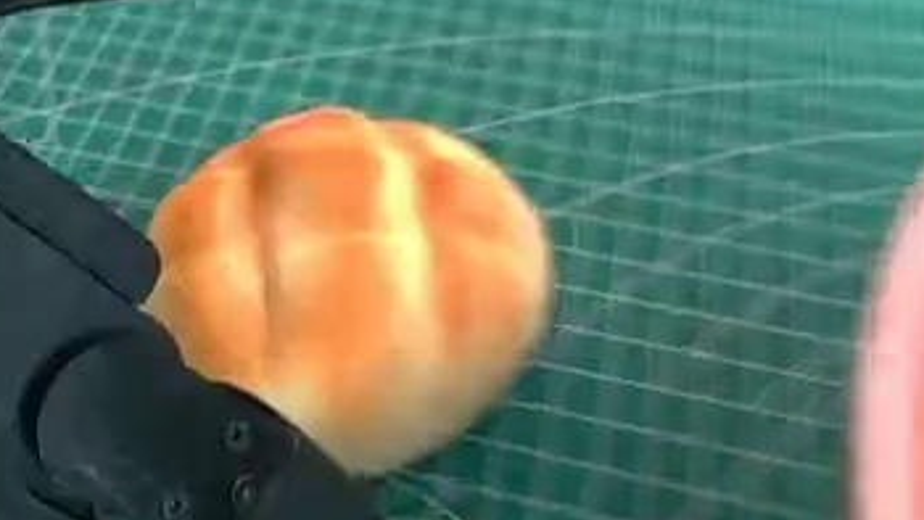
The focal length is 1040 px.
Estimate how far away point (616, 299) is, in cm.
22.6
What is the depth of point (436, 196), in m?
0.191
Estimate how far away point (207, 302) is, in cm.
17.9
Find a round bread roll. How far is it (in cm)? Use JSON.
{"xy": [355, 278], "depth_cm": 17.9}
